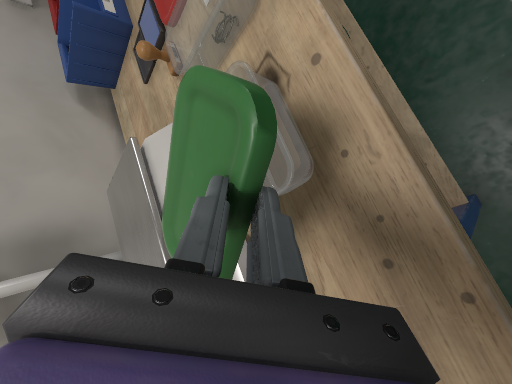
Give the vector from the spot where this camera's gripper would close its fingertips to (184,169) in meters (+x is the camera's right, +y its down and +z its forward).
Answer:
(-0.048, -0.024, 0.039)

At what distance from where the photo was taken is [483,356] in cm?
19.0

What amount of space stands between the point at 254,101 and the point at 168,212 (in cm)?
14.1

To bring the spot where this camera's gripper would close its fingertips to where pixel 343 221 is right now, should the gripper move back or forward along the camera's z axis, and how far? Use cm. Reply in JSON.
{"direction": "forward", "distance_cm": 10.9}

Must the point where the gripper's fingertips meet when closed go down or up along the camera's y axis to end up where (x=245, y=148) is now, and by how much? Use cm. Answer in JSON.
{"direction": "up", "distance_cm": 2.9}

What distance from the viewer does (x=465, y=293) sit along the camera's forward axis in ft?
0.64

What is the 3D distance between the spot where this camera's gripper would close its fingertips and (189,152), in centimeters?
6.2

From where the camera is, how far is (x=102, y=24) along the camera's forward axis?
573 mm

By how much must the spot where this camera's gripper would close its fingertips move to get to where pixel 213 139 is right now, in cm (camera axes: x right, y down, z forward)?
(-1.8, -4.0, 0.4)

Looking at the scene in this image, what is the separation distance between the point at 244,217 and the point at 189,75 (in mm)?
103

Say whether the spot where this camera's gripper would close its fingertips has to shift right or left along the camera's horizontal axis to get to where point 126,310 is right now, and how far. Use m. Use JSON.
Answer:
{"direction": "left", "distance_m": 0.018}

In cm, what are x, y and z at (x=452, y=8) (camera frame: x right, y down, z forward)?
(69.4, -64.8, 84.0)

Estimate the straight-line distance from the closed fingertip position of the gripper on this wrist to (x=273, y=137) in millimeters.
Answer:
46

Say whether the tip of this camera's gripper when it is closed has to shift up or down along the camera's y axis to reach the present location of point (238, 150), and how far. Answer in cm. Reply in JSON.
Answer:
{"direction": "up", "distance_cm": 2.8}

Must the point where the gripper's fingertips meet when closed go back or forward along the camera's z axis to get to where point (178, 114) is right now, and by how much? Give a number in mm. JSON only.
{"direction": "forward", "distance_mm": 27}

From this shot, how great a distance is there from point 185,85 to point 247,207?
0.320ft

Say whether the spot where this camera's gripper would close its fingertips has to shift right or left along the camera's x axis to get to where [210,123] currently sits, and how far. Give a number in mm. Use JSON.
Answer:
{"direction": "left", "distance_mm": 20}

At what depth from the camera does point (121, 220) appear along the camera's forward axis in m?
0.50

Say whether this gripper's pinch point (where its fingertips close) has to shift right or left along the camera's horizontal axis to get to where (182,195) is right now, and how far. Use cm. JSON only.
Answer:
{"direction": "left", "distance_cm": 5.2}

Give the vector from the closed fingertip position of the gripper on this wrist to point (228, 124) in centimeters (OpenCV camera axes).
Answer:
(-0.7, -4.6, -1.0)
